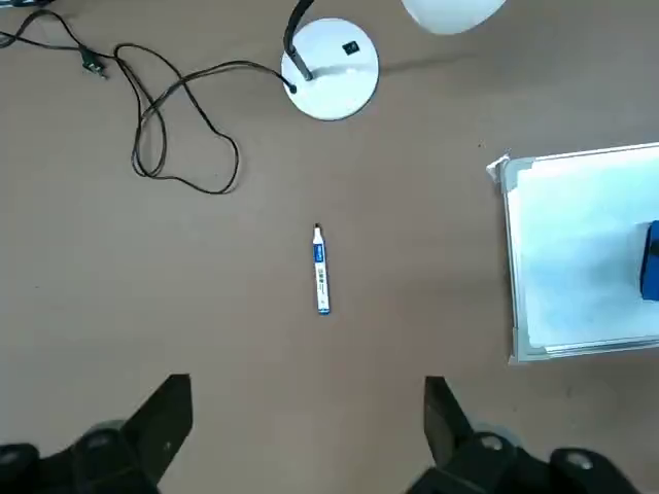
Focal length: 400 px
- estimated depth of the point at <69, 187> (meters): 0.62
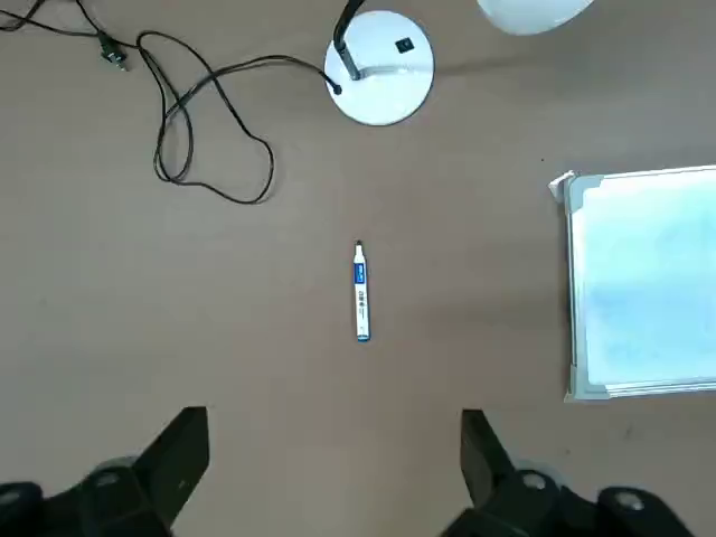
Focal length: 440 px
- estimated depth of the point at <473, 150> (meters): 0.57
